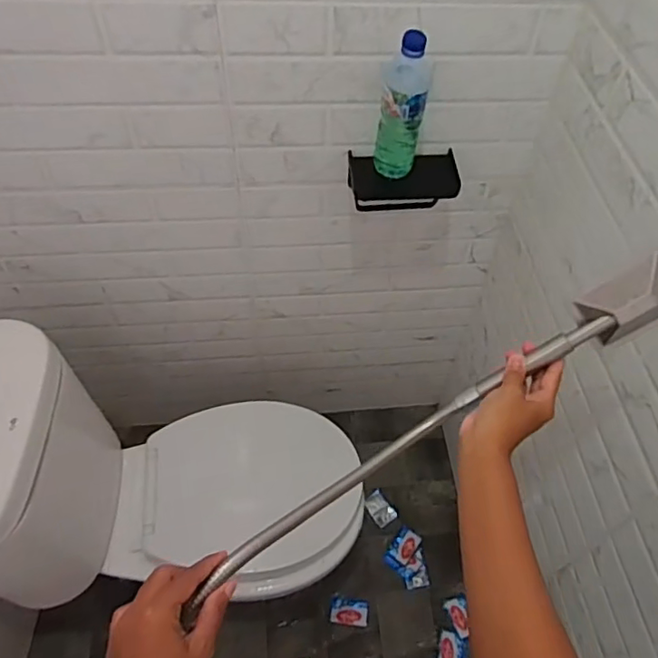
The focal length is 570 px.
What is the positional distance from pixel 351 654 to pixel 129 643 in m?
1.07

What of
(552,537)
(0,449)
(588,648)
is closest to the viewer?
(0,449)

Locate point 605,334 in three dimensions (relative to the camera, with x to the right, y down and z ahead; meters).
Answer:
(0.269, 0.006, 0.541)

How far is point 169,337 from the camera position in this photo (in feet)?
4.19

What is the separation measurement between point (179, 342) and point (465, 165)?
0.71 metres

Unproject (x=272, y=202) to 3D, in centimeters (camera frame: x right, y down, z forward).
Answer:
(-9.9, -22.3, 102.4)

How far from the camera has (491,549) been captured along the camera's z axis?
0.46 meters

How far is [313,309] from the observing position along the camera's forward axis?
4.188 feet

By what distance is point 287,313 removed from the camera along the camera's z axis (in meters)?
1.28

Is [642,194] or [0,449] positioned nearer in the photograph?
[642,194]

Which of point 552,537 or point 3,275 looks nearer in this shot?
point 552,537

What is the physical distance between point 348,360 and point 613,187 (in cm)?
78.8

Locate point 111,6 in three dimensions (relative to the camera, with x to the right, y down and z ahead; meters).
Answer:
(-0.275, -0.409, 0.749)

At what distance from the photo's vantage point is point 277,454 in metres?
1.10

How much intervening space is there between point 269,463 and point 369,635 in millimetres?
543

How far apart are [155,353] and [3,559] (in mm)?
571

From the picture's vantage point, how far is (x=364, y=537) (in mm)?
1414

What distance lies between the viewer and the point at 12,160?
908 millimetres

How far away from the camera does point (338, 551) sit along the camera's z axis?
3.487ft

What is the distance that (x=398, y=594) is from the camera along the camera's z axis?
1.35 meters

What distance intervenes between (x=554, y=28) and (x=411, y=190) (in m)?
0.30

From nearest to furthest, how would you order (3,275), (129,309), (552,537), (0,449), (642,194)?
(642,194), (0,449), (552,537), (3,275), (129,309)
